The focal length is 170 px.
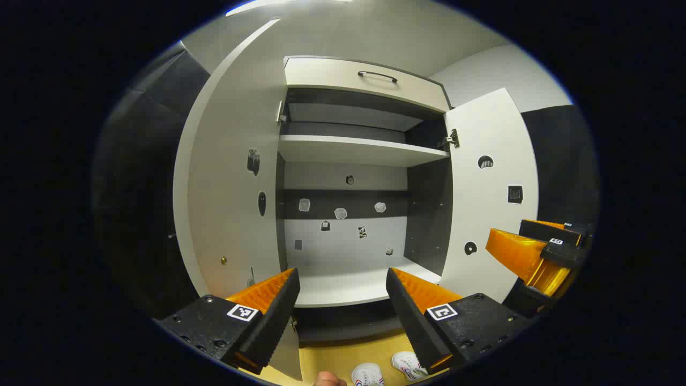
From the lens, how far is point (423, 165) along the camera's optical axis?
0.509m

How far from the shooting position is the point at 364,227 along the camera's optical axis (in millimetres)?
581

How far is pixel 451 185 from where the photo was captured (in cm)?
38.6

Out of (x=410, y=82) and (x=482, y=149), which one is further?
(x=410, y=82)

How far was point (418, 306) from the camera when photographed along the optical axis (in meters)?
0.070

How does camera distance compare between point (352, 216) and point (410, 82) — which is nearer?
point (410, 82)

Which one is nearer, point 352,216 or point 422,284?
point 422,284

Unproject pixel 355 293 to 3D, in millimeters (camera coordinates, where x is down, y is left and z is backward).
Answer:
(279, -30, -360)

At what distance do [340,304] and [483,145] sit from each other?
0.526 metres

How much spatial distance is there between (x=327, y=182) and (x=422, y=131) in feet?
1.259

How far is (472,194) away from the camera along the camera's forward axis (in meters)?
0.313

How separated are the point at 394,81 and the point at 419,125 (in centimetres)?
21.6

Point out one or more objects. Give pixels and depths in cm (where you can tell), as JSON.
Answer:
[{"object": "open white cabinet", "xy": [348, 284], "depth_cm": 40.9}, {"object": "wooden floor", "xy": [343, 356]}]

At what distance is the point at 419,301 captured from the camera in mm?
76

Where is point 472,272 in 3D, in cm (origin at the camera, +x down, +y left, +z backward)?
(20.5, -30.1, -27.4)

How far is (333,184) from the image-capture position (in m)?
0.568

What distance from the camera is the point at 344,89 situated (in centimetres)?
34.7

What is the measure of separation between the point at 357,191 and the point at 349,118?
0.935 ft
